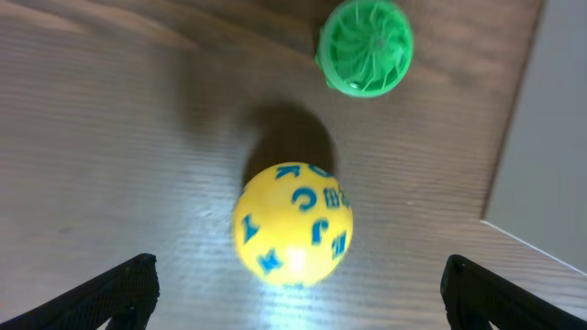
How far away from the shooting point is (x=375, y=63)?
6.21 inches

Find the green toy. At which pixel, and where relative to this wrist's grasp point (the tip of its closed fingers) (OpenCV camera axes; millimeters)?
(364, 46), offset (37, -96, 60)

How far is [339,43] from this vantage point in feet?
0.51

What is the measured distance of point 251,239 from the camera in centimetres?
13.9

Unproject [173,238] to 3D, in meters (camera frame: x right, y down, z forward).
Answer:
(-0.079, 0.047, 0.192)

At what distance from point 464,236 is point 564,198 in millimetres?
71

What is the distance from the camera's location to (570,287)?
0.24 meters

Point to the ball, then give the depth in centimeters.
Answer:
(293,236), 13.4 centimeters

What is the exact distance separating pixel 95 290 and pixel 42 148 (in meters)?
0.15

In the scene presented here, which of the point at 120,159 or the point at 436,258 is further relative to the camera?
the point at 436,258

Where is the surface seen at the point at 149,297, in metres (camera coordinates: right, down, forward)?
(-0.046, 0.041, 0.092)

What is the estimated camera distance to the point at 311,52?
180 mm

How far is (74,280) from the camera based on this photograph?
189 mm

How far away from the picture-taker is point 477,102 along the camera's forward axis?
20.0 cm

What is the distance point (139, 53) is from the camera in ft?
0.55

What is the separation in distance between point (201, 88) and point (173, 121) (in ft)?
0.08

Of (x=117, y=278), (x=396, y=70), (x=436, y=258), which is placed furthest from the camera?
(x=436, y=258)

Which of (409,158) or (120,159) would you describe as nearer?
(120,159)

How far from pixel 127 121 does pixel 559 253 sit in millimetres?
255
